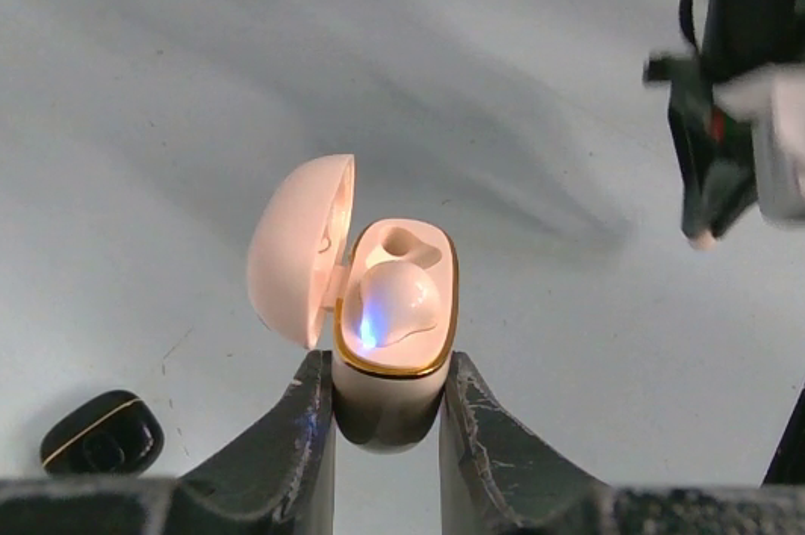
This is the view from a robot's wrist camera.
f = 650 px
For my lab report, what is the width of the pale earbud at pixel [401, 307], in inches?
about 0.5 inches

